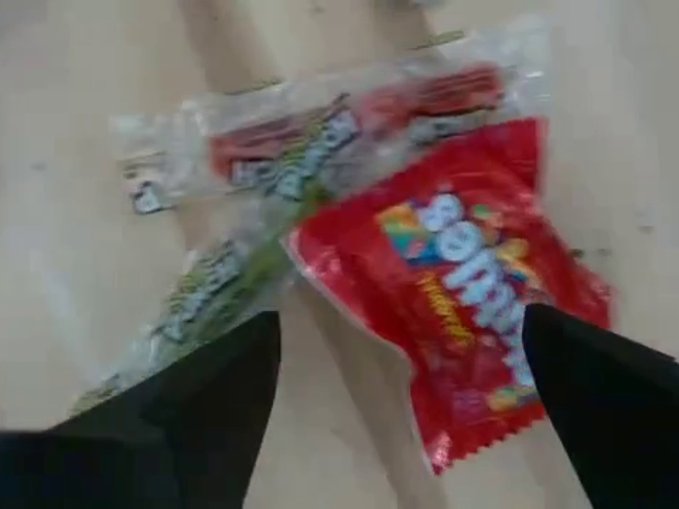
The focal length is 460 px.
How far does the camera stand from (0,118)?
141mm

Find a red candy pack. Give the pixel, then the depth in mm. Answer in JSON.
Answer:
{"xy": [456, 284], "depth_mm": 106}

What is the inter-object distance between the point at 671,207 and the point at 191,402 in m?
0.135

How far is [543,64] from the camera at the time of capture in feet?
0.415

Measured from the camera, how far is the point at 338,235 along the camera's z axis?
108mm

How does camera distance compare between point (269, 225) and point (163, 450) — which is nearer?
point (163, 450)

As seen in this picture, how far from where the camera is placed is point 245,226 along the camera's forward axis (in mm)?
136

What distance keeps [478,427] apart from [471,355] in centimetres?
2.0

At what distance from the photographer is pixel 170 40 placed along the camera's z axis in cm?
13.5

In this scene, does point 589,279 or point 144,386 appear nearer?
point 144,386

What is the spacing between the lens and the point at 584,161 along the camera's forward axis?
0.127 metres

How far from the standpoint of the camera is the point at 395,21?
13.0 centimetres

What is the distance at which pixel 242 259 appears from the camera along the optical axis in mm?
136

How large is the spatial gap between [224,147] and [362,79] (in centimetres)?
4.5

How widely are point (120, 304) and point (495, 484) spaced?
0.125 metres

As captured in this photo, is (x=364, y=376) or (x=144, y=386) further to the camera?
(x=364, y=376)

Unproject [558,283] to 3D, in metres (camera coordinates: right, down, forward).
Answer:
(0.054, 0.007, 0.109)

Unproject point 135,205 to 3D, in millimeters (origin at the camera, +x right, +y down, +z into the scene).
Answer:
(-61, -15, 139)
